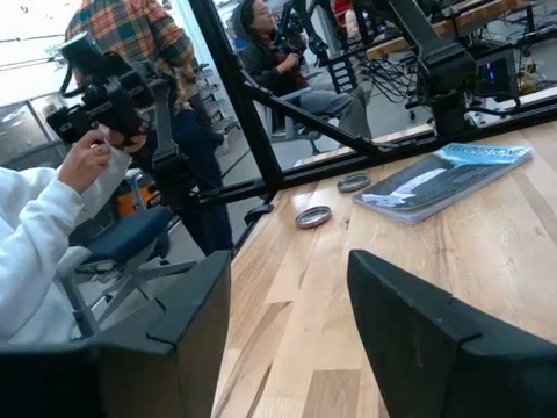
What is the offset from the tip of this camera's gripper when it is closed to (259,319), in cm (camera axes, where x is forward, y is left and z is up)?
(32.7, 2.7, -11.0)

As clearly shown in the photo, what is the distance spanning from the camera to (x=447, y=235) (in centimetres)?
45.5

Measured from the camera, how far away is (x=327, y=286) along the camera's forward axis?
45.0 cm

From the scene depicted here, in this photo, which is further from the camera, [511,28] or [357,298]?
[511,28]

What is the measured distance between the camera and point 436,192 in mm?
539

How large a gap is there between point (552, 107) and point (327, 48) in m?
1.86

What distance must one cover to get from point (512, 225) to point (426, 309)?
0.42 m

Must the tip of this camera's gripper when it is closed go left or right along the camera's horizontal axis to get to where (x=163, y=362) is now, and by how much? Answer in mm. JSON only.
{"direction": "left", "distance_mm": 20}

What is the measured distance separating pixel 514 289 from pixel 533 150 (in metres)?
0.31

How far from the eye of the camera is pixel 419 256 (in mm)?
438

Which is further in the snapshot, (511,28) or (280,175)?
(511,28)

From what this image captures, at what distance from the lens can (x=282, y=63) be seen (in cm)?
254.3

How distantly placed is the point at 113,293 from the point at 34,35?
156.29 inches

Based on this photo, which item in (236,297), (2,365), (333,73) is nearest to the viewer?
(2,365)

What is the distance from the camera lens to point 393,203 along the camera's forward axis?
21.74 inches

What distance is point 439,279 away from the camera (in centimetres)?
39.2

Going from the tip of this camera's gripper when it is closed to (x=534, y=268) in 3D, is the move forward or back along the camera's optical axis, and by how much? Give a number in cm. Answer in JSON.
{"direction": "forward", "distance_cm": 24.7}

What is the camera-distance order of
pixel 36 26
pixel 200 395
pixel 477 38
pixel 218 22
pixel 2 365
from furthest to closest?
pixel 36 26, pixel 477 38, pixel 218 22, pixel 200 395, pixel 2 365

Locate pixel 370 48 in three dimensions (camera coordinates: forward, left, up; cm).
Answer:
(208.6, -50.3, 88.3)

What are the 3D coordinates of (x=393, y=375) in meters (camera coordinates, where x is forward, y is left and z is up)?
(0.082, -0.025, -0.036)

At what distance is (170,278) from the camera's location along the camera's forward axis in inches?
97.28

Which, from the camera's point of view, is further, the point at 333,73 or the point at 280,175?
the point at 333,73

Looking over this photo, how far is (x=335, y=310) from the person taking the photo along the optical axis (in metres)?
0.40

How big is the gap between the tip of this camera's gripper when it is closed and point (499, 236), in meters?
0.39

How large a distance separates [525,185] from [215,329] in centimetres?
52.1

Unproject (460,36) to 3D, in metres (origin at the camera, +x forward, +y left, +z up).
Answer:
(1.916, -0.904, 0.861)

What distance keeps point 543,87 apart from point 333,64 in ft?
5.61
